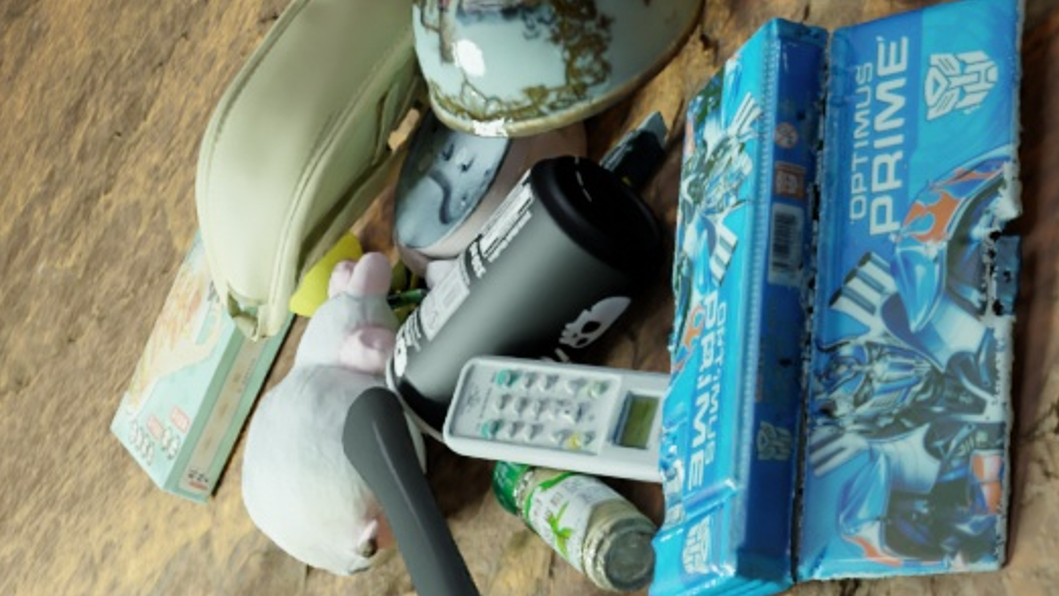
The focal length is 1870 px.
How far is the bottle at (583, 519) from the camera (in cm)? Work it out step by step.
Opposite edges: (500, 462), (651, 581)
Actual size across the view ≈ 8.9 cm
Size in pixels = sqrt((651 - 500)^2 + (581 - 462)^2) = 192 px
Depth = focal length * actual size / size in pixels = 1870 * 8.9 / 192 = 86.7 cm
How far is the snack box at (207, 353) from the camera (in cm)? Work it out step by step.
Opposite edges: (195, 236), (206, 501)
Actual size across the view ≈ 19.1 cm
Size in pixels = sqrt((206 - 195)^2 + (501 - 236)^2) = 265 px
Depth = focal length * actual size / size in pixels = 1870 * 19.1 / 265 = 134.8 cm
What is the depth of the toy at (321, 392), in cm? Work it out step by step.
Opposite edges: (363, 253), (341, 575)
Actual size across the view ≈ 17.9 cm
Size in pixels = sqrt((363 - 341)^2 + (575 - 253)^2) = 323 px
Depth = focal length * actual size / size in pixels = 1870 * 17.9 / 323 = 103.6 cm
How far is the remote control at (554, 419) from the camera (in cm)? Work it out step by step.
Opposite edges: (449, 406), (659, 427)
Actual size across the view ≈ 9.9 cm
Size in pixels = sqrt((659 - 449)^2 + (427 - 406)^2) = 211 px
Depth = focal length * actual size / size in pixels = 1870 * 9.9 / 211 = 87.7 cm
